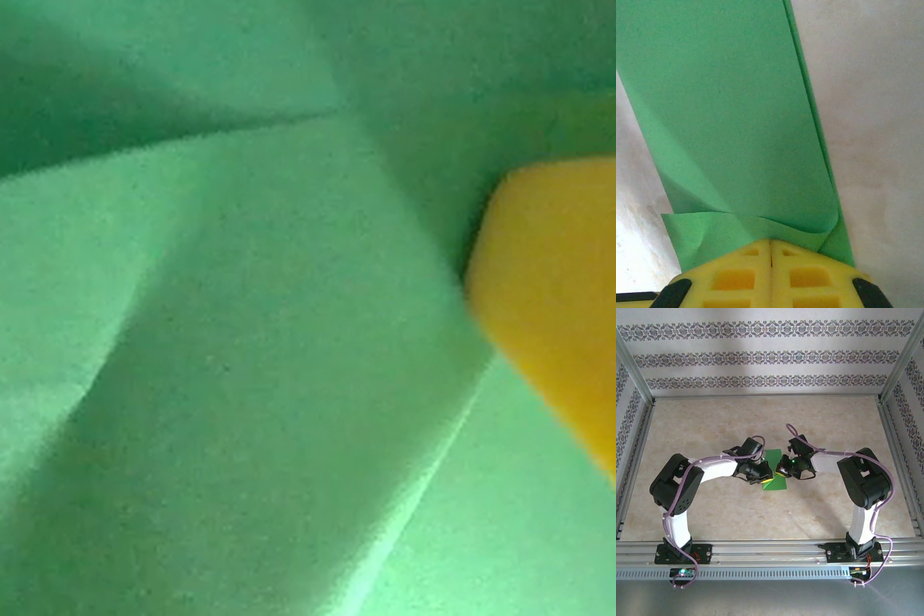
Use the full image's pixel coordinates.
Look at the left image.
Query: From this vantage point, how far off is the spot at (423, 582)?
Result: 0.118 meters
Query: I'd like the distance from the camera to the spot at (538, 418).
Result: 0.120 meters
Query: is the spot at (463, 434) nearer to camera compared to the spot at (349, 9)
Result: no
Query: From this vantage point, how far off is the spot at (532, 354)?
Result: 0.095 meters
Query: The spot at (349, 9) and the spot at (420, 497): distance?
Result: 0.052 meters
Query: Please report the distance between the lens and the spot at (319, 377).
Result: 0.099 meters
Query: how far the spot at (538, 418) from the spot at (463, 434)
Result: 0.012 meters
